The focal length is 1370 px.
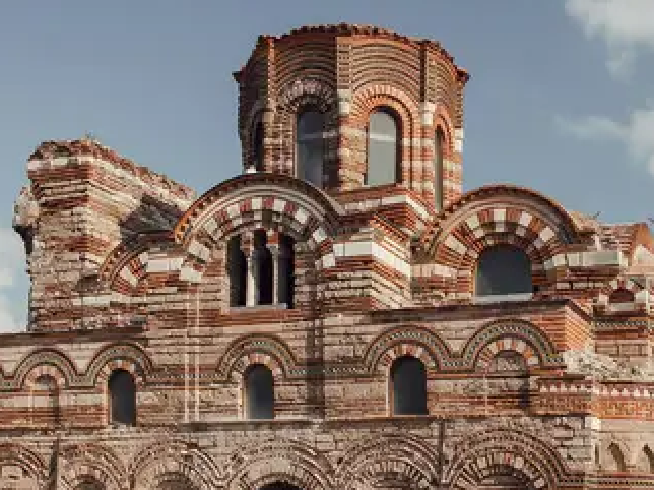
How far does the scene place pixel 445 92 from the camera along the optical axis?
996 inches

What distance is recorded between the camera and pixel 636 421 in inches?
755

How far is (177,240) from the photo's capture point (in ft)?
71.5

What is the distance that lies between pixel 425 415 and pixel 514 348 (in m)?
1.60

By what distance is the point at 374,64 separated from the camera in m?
24.2

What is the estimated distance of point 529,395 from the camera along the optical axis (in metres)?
19.0

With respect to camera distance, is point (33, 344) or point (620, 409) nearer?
point (620, 409)

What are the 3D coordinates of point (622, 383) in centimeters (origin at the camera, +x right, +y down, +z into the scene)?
(418, 195, 1918)

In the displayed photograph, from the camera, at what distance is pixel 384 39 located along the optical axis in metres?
24.3

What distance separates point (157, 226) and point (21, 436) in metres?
5.72

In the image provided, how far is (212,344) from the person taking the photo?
21255 millimetres

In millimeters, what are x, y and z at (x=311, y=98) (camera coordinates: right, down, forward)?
(-264, -2581, 24296)

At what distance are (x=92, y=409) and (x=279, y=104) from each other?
6.37 m

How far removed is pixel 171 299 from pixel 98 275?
10.4 feet

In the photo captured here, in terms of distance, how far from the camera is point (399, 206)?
22182mm

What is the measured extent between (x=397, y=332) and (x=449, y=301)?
6.02 feet

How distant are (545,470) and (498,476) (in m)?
0.71

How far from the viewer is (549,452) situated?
61.2 ft

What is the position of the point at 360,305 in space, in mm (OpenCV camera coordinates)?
(495, 897, 20186)
